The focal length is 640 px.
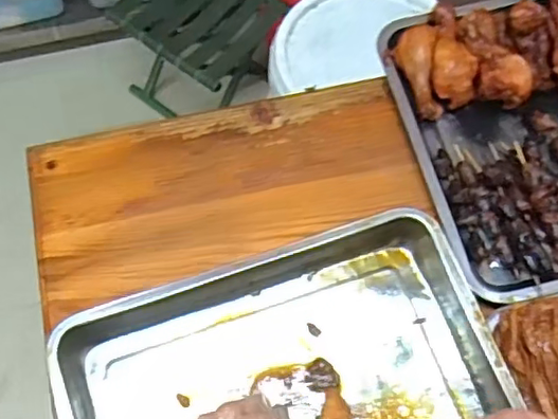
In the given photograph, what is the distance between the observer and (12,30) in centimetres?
152.1

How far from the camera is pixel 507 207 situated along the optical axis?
2.153 ft

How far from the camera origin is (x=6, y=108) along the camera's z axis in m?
1.602

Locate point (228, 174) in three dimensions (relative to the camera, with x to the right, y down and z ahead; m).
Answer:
(-0.056, -0.038, 0.697)

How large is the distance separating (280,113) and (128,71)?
0.926m

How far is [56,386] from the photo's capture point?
0.560 meters

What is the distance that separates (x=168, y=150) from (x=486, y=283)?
363 millimetres

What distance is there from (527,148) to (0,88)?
1.342m

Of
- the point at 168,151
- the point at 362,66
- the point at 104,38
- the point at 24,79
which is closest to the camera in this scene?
the point at 168,151

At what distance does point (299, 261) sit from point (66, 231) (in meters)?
0.247

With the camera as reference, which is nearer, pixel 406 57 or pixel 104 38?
pixel 406 57

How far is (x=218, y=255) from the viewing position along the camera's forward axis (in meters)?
0.670

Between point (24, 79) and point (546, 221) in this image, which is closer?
point (546, 221)

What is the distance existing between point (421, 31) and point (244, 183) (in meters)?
0.258

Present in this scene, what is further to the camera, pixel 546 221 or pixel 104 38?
pixel 104 38

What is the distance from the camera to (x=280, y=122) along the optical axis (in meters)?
0.726

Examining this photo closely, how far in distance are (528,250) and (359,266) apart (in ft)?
0.548

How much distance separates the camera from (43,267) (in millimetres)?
651

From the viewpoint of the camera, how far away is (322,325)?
0.630 metres

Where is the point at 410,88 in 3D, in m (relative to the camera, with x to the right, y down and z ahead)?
(0.143, -0.132, 0.723)

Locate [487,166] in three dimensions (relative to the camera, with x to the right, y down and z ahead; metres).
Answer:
(0.216, -0.043, 0.683)

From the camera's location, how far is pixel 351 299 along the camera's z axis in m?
0.634

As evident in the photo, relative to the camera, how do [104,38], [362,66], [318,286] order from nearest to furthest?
[318,286]
[362,66]
[104,38]
